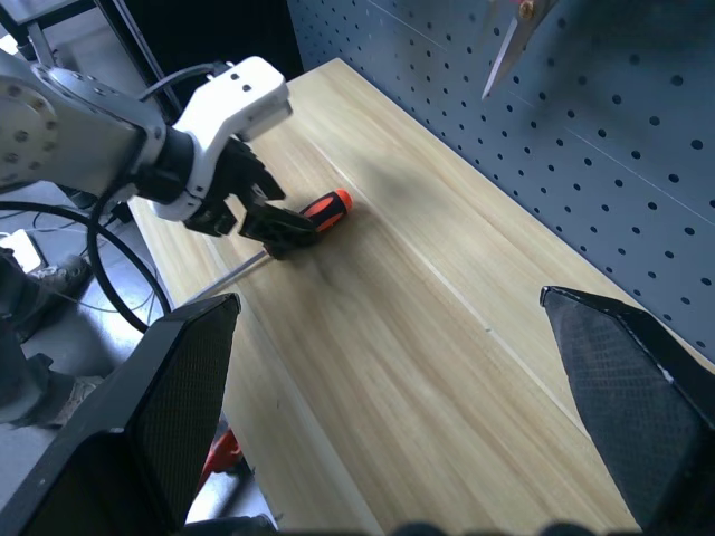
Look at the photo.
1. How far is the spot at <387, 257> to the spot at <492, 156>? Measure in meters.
approx. 0.125 meters
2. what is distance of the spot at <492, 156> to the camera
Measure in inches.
approx. 14.8 inches
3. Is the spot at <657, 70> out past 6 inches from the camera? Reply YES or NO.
YES
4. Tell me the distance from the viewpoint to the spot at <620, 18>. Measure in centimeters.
approx. 21.8 centimeters
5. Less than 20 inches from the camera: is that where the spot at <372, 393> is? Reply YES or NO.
YES
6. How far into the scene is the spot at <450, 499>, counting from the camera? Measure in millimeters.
approx. 265 millimeters
